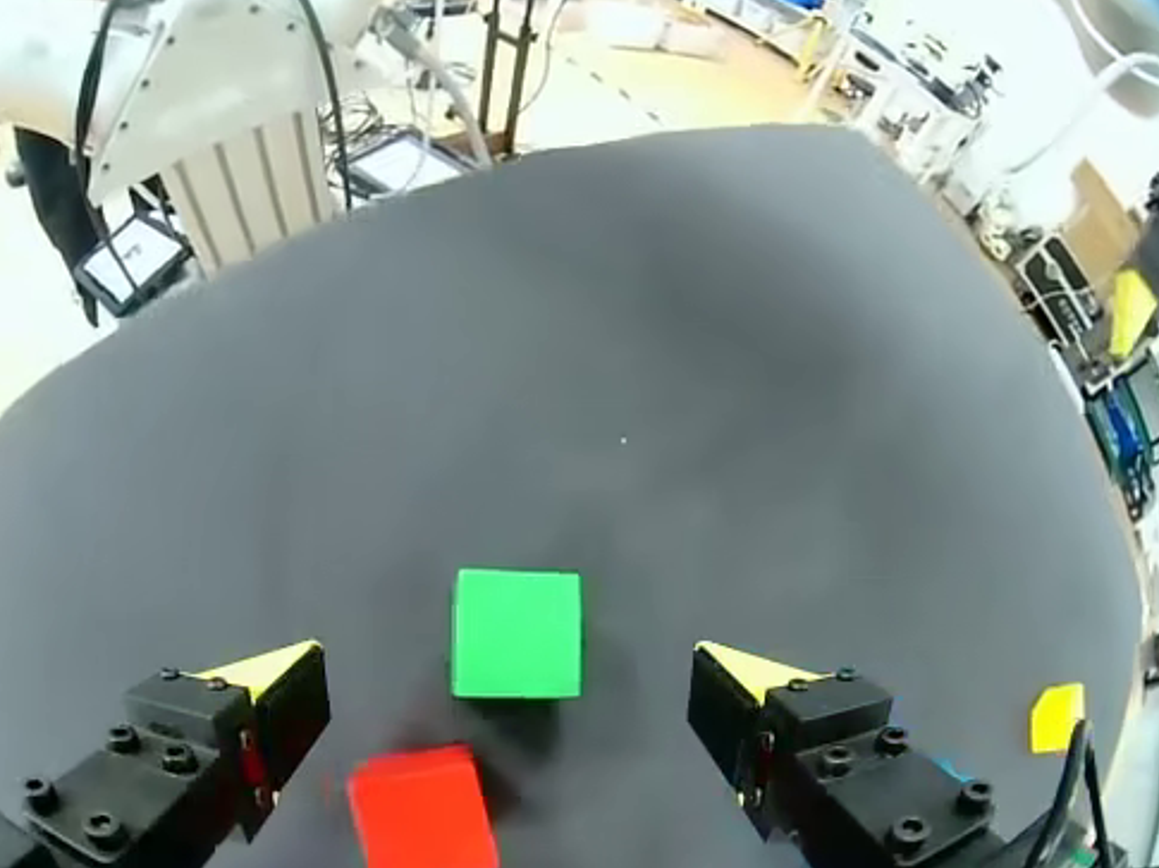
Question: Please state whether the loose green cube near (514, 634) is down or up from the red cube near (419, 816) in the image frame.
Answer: Up.

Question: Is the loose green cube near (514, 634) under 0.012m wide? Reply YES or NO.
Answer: NO.

